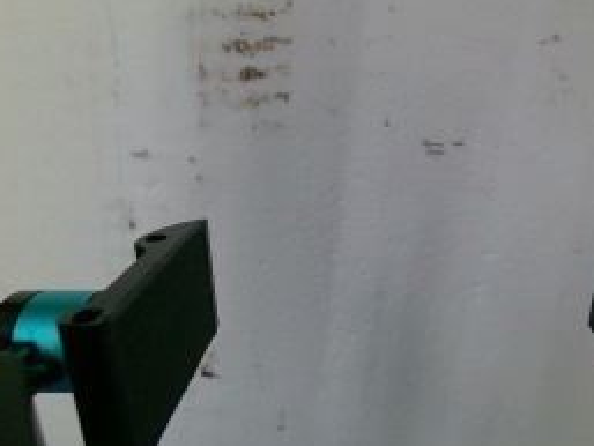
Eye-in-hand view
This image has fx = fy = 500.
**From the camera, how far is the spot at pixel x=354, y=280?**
Maybe 22 cm.

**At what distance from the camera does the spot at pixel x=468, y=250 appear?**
It's 20 cm away.

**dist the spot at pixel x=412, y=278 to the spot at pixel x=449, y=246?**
Around 2 cm.

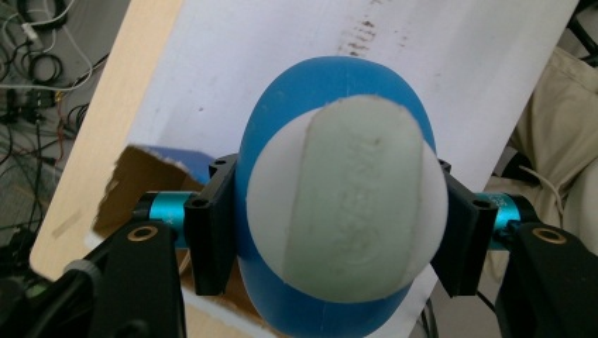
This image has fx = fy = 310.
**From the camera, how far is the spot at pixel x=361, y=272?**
Maybe 6 cm.

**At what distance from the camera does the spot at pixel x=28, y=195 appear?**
It's 119 cm away.

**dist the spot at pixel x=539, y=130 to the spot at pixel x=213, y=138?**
Around 55 cm.

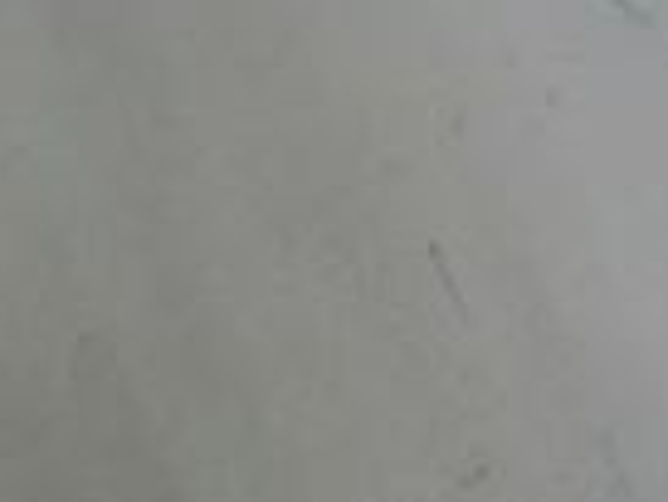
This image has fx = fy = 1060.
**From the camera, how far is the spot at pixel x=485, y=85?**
Maybe 23 cm.

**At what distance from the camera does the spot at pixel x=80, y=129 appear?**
It's 20 cm away.

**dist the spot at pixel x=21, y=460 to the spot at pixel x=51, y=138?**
Around 6 cm.

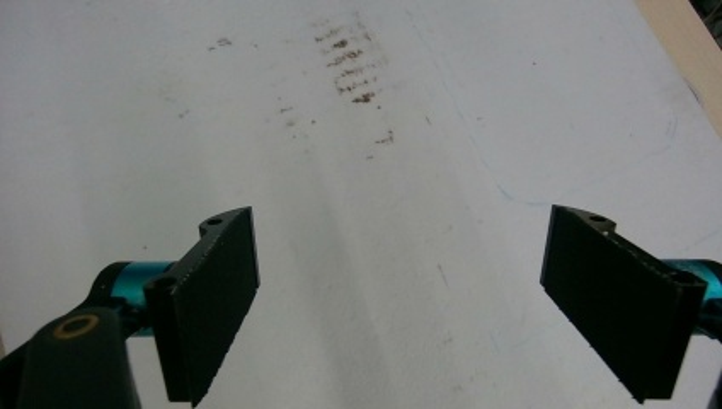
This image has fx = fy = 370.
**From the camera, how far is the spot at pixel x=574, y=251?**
Maybe 9 cm.

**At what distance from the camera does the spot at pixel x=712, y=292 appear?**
It's 7 cm away.

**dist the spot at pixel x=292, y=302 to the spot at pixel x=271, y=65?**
Around 16 cm.

